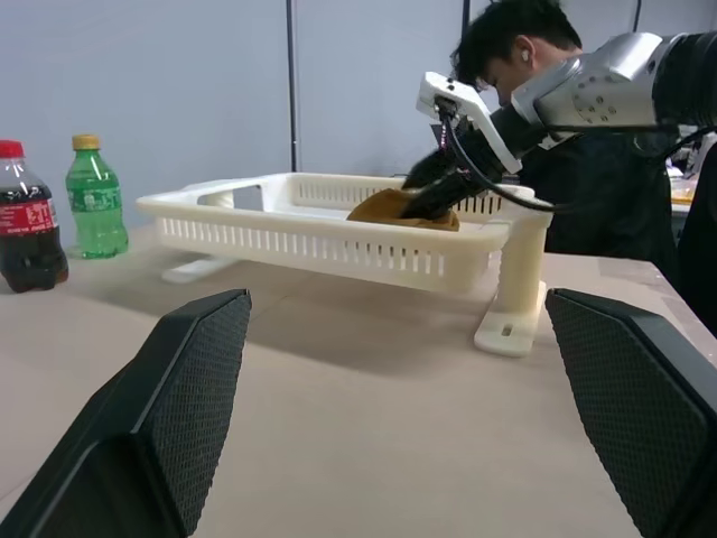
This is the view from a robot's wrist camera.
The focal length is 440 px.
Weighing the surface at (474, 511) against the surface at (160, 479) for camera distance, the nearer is the surface at (160, 479).
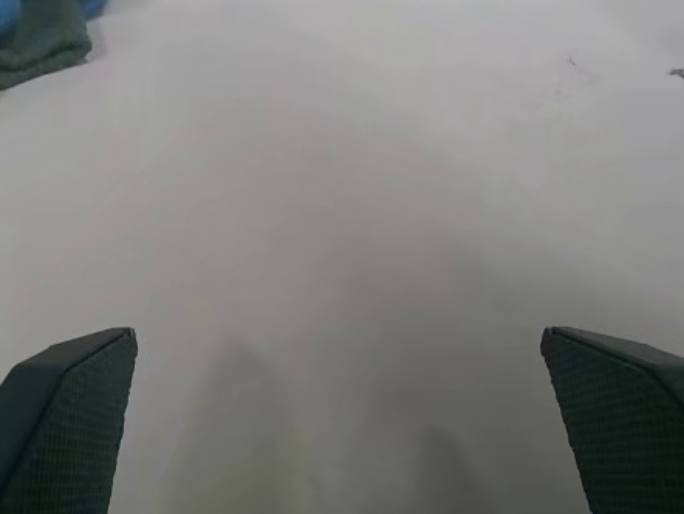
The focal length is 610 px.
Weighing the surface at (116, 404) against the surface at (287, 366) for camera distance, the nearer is the surface at (116, 404).
